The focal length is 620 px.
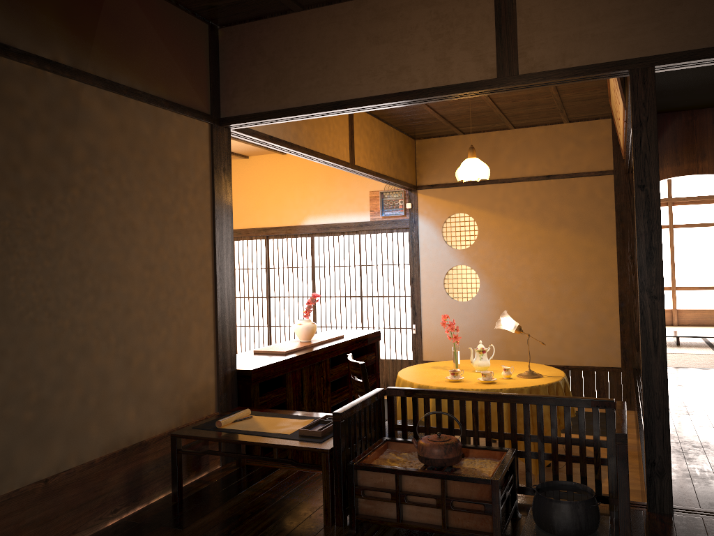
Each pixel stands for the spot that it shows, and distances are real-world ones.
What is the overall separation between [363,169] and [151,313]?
3.06 meters

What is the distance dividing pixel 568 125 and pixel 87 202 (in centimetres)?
531

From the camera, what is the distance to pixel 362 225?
7548 mm

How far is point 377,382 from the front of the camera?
5.67 m

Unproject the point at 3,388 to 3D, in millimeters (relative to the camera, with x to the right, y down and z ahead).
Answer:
(-1355, 530, 2372)

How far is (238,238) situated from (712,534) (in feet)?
21.8

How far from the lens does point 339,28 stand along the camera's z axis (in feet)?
11.2

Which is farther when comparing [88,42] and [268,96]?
[268,96]

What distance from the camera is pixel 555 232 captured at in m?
6.67

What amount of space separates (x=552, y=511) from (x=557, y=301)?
4.44m

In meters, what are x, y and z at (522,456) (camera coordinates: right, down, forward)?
(0.80, 0.99, 2.97)

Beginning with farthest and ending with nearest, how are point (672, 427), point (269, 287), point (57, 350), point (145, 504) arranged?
point (269, 287) → point (672, 427) → point (145, 504) → point (57, 350)

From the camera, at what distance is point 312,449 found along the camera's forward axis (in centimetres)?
276

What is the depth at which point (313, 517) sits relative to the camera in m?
2.82

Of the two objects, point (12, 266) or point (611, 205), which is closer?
point (12, 266)

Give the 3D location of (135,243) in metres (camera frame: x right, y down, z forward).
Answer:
(-1.09, -0.03, 3.04)

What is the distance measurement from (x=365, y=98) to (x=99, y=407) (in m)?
2.02

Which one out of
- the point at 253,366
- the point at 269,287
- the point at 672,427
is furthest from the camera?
the point at 269,287

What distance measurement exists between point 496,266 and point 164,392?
4548mm

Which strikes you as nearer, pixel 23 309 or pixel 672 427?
pixel 23 309

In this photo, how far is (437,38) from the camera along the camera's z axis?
10.5 ft

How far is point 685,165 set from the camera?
6187 mm

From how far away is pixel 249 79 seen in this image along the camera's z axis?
364 cm
